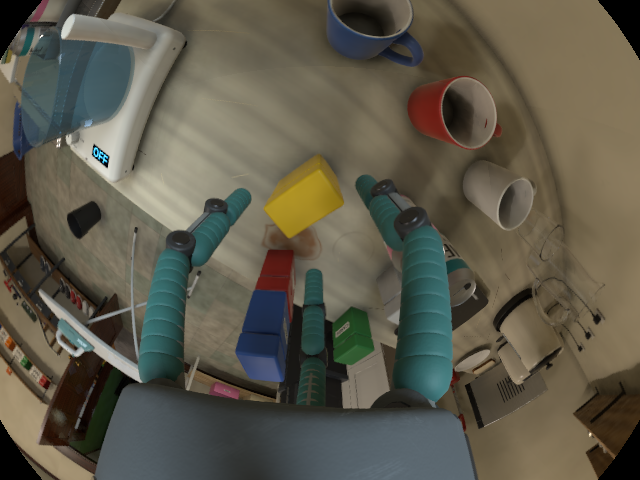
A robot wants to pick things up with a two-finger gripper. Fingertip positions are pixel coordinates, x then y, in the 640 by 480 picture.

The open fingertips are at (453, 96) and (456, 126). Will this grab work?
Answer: No

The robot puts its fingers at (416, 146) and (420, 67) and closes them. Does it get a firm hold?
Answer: No

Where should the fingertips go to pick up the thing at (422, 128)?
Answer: [[451, 73], [455, 149]]

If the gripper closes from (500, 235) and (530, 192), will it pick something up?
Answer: No

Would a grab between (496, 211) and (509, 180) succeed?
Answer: No

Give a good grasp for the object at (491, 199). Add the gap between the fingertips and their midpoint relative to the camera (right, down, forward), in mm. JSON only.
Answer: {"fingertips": [[489, 222], [515, 168]], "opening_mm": 90, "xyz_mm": [263, -63, 237]}

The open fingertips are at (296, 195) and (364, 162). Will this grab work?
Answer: No

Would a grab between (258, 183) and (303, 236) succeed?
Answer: Yes

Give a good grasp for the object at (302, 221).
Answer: [[291, 160], [313, 228]]

